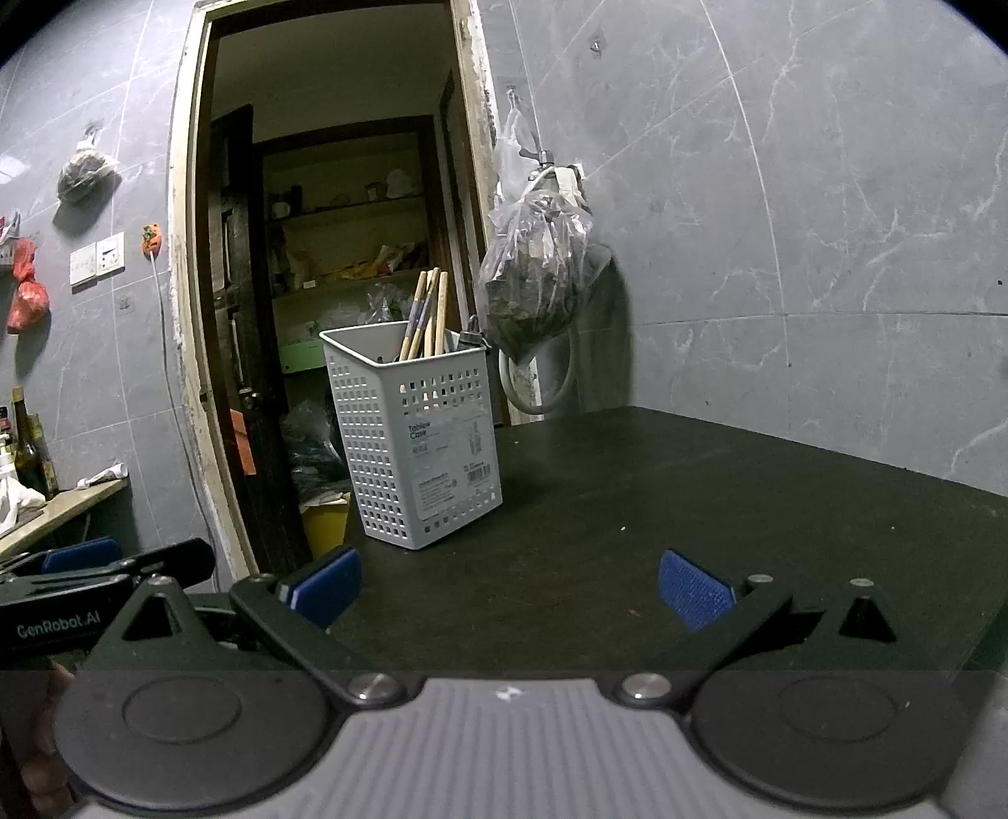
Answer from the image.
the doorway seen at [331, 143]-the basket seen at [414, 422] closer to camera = The basket.
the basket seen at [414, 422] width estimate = 12.5 centimetres.
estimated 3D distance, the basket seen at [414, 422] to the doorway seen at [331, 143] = 228.0 centimetres.
